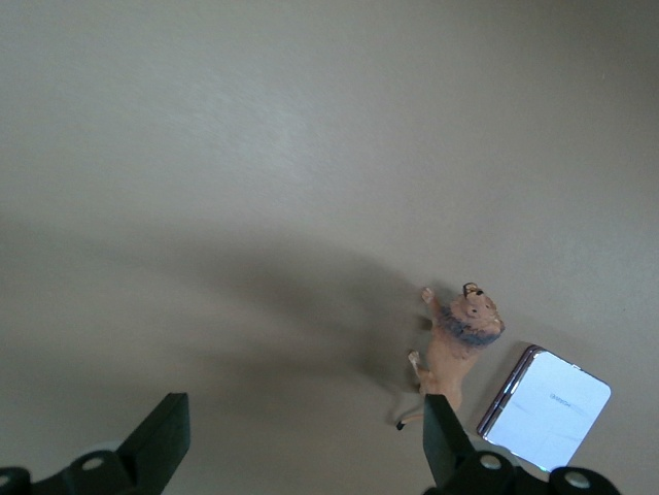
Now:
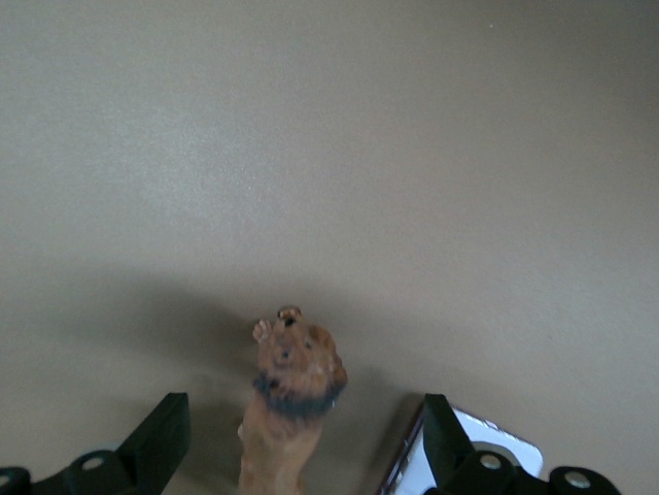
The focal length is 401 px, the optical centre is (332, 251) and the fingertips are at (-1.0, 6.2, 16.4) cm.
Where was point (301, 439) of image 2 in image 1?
[469, 360]
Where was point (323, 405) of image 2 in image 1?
[492, 341]
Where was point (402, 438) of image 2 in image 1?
[510, 372]
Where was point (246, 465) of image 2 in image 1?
[429, 374]
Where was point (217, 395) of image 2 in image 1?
[387, 334]
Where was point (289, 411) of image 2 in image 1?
[472, 343]
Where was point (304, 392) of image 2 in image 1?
[489, 331]
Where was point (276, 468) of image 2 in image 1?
[453, 376]
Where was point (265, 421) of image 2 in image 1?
[449, 348]
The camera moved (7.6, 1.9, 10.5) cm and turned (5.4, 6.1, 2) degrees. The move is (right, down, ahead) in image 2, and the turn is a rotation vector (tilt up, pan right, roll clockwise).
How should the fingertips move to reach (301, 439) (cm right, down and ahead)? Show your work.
In image 1: (469, 360)
Lens distortion: small
Without the rotation = (469, 360) rotated by (-5.4, -6.1, -2) degrees = (430, 394)
Disparity in x = 430 − 301 = 129 px
Pixels from centre = 430 − 332 = 98 px
Depth = (focal length × move right − pixels from centre × move ahead) / disparity = (401 × 7.6 − 98 × 10.5) / 129 = (3047.6 − 1029) / 129 = 2018.6 / 129 = 15.6 cm
Right of the camera = (x − centre x) × depth / focal length = (301 − 332) × 15.6 / 401 = -1.2 cm
Down from the camera = (y − centre y) × depth / focal length = (439 − 251) × 15.6 / 401 = 7.3 cm
Offset = (right, down, depth) − fingertips = (-1.2, 7.3, 15.6) − (-1.0, 6.2, 16.4) = (-0.2, 1.1, -0.8) cm
Between the fingers? maybe
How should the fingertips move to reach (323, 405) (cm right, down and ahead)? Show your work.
In image 1: (492, 341)
Lens distortion: small
Without the rotation = (492, 341) rotated by (-5.4, -6.1, -2) degrees = (451, 373)
Disparity in x = 451 − 323 = 128 px
Pixels from centre = 451 − 332 = 119 px
Depth = (focal length × move right − pixels from centre × move ahead) / disparity = (401 × 7.6 − 119 × 10.5) / 128 = (3047.6 − 1249.5) / 128 = 1798.1 / 128 = 14.0 cm
Right of the camera = (x − centre x) × depth / focal length = (323 − 332) × 14.0 / 401 = -0.3 cm
Down from the camera = (y − centre y) × depth / focal length = (405 − 251) × 14.0 / 401 = 5.4 cm
Offset = (right, down, depth) − fingertips = (-0.3, 5.4, 14.0) − (-1.0, 6.2, 16.4) = (0.7, -0.8, -2.4) cm
Between the fingers? yes
